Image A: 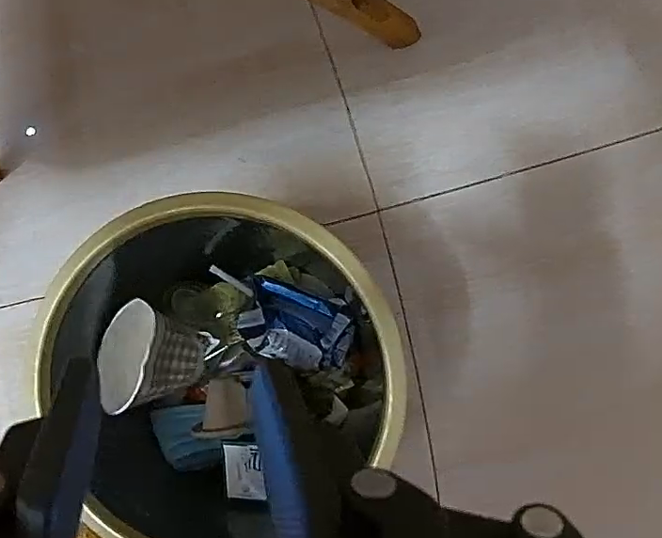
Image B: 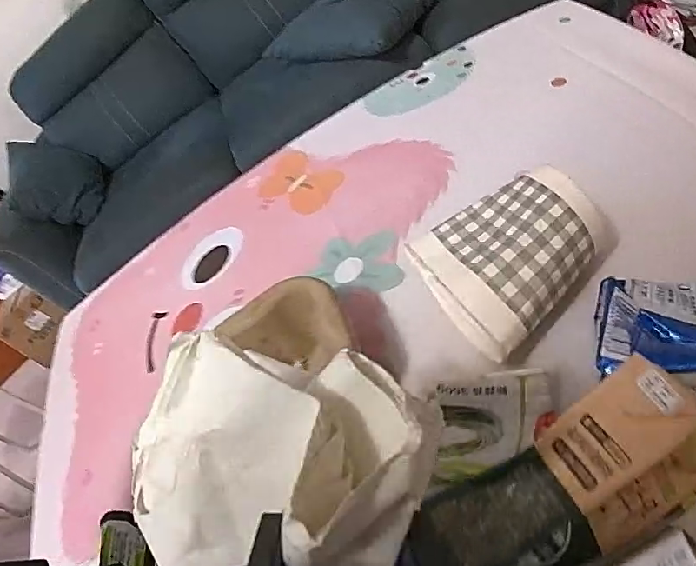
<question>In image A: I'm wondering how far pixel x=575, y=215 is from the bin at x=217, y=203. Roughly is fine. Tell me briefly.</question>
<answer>I'd say 41 centimetres.</answer>
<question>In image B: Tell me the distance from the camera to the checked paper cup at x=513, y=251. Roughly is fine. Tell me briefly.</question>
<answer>Roughly 23 centimetres from the viewpoint.</answer>
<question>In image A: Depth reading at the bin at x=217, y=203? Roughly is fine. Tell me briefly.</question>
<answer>I'd estimate 34 centimetres.</answer>
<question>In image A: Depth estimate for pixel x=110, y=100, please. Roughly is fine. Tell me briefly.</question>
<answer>Somewhere near 60 centimetres.</answer>
